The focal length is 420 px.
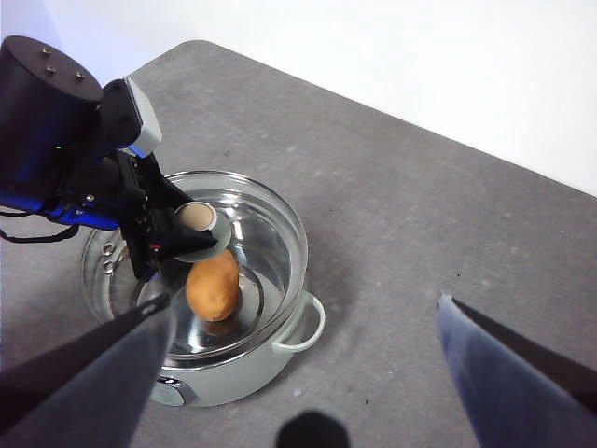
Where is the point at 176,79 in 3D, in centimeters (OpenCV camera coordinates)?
(-28.6, -31.7, 93.6)

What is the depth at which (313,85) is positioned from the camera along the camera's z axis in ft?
3.07

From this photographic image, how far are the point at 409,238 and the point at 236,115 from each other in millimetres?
437

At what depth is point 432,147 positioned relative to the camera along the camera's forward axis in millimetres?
808

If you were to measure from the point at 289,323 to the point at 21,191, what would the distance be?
27.0 centimetres

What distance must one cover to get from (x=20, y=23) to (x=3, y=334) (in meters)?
1.07

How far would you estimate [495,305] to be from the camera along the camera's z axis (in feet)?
1.98

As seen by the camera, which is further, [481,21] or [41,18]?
[41,18]

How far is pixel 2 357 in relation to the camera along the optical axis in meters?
0.54

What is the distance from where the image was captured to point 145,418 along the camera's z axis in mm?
503

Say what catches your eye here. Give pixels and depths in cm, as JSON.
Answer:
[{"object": "potato", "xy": [213, 285], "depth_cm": 49.9}, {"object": "lid", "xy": [266, 219], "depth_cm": 52.7}, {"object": "pot", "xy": [224, 378], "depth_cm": 43.2}]

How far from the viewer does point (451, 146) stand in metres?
0.81

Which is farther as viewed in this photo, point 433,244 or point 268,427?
point 433,244

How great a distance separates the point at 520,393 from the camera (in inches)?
3.57

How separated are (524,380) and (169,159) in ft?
2.52

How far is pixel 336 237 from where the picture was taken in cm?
67.5

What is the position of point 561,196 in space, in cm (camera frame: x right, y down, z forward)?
(44.1, -4.5, 73.2)

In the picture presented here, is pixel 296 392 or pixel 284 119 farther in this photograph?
pixel 284 119
